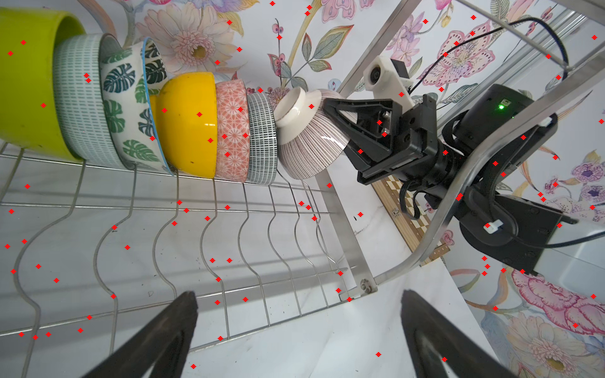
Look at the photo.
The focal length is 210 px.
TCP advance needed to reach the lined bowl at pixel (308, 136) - 6.2 inches
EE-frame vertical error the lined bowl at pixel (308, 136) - up by 1.2 inches
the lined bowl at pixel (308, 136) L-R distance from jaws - right by 0.5 inches
